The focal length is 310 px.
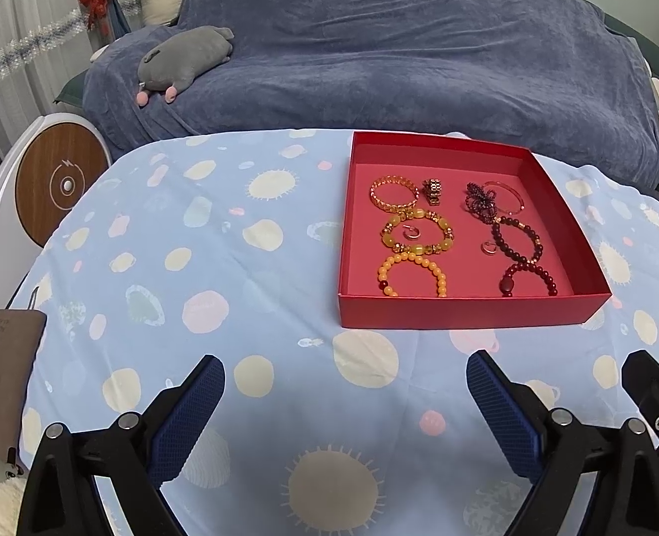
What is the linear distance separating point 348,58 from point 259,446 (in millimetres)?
1106

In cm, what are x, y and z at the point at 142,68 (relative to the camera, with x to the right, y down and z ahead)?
(-67.4, -69.8, 76.5)

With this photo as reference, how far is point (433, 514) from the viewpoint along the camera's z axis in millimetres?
147

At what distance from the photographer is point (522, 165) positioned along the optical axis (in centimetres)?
34.3

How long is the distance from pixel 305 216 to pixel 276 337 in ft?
0.474

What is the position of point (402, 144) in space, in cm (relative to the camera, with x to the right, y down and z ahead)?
(9.1, -15.6, 35.7)

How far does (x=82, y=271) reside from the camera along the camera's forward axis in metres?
0.309

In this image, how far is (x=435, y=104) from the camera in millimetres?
733

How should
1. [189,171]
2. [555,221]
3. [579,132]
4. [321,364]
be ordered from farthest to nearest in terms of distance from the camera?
1. [579,132]
2. [189,171]
3. [555,221]
4. [321,364]

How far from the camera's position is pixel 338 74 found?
78.7 centimetres

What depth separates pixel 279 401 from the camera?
21.0cm

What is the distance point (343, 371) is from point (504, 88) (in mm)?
972

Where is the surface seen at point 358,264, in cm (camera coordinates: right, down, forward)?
(2.7, -0.3, 28.4)

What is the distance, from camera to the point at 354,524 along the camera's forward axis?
0.149 metres

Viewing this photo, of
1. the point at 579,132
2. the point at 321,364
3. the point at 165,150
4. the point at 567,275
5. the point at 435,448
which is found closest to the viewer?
the point at 435,448

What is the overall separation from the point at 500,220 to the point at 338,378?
24.7 cm

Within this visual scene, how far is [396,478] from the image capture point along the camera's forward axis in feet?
0.550

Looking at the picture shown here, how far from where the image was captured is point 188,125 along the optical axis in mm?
852

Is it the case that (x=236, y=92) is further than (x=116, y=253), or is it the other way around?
(x=236, y=92)

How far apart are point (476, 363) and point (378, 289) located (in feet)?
0.539

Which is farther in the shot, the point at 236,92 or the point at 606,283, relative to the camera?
the point at 236,92

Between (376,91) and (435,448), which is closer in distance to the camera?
(435,448)

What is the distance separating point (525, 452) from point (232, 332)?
9.14 inches
